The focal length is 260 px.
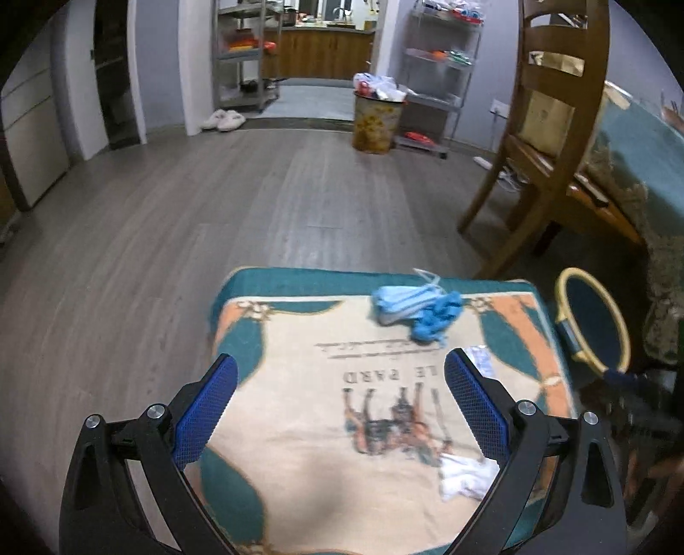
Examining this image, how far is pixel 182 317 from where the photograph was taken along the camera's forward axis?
54.1cm

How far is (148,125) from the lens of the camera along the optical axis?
1.156m

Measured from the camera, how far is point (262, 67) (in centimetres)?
219.5

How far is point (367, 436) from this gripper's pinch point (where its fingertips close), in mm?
169

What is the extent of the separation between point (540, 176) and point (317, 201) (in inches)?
27.02

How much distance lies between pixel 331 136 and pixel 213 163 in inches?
25.60

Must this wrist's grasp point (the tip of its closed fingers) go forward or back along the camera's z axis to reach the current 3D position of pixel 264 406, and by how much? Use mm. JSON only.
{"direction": "forward", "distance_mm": 115}

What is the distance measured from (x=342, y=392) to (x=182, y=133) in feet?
5.849

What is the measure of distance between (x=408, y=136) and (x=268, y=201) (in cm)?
88.3

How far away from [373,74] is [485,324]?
1.433 m

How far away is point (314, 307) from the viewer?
0.330 metres

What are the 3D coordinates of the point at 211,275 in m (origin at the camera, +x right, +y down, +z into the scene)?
(-0.345, -0.017, 0.629)

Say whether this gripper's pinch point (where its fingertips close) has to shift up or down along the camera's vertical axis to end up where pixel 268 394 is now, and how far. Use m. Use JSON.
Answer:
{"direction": "down", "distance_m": 0.086}

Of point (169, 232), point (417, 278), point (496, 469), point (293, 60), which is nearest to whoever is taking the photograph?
point (496, 469)

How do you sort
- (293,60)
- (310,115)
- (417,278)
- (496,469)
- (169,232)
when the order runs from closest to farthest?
(496,469) < (417,278) < (169,232) < (310,115) < (293,60)

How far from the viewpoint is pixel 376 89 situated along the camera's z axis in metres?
0.947

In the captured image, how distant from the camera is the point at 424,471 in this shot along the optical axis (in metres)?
0.216

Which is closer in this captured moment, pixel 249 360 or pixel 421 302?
pixel 249 360

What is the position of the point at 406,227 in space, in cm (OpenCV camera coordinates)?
(20.9, -17.8, 83.4)

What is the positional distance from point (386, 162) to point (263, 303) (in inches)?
41.49

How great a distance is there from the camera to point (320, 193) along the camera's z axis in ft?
2.971

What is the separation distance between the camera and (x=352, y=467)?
0.711ft

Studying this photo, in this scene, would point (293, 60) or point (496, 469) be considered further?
point (293, 60)

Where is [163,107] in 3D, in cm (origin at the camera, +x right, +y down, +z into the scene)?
(-112.6, -109.4, 108.3)

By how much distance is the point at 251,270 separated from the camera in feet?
1.160

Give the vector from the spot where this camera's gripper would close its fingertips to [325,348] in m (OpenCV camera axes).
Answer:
(-0.020, 0.042, 0.169)

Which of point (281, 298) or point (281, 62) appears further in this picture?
point (281, 62)
